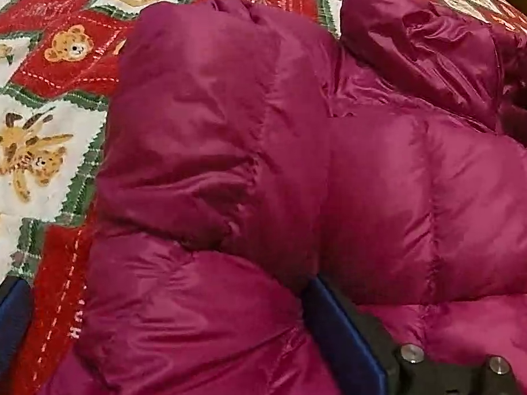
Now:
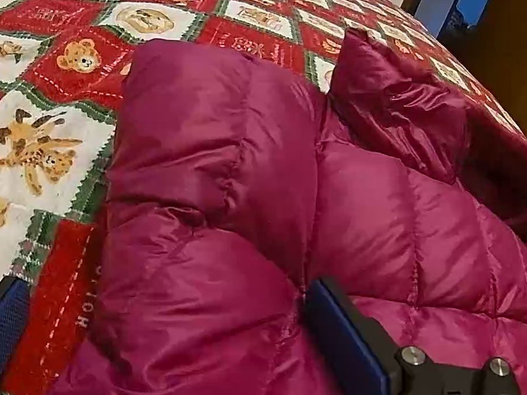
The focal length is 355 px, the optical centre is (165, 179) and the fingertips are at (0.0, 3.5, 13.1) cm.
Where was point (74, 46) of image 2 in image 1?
[62, 35]
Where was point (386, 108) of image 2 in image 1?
[409, 40]
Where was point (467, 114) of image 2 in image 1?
[495, 42]
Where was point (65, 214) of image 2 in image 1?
[54, 219]
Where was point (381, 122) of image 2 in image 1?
[407, 54]
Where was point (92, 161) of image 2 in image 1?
[83, 155]
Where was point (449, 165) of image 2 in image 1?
[488, 98]
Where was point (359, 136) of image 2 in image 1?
[383, 74]
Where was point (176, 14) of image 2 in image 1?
out of view
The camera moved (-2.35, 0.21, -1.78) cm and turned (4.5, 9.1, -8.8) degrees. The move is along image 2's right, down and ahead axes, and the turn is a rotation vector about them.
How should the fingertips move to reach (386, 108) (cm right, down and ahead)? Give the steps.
In image 1: (409, 40)
Lens distortion: too large to triangulate
Depth by eye ~ 17.8 cm
Right of the camera ~ 13.1 cm
Down from the camera ~ -4.2 cm
From the fingertips = (right, down, depth) - fingertips = (13.1, -4.2, 17.8) - (0.0, 3.5, 13.1) = (13.1, -7.7, 4.7) cm
Between the fingers? no
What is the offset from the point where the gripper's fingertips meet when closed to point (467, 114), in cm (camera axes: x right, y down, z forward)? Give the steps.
In image 1: (495, 42)
Lens distortion: too large to triangulate
Depth by eye ~ 16.3 cm
Right of the camera ~ 19.4 cm
Down from the camera ~ -4.2 cm
From the fingertips = (right, down, depth) - fingertips = (19.4, -4.2, 16.3) - (0.0, 3.5, 13.1) = (19.4, -7.7, 3.2) cm
Between the fingers? no
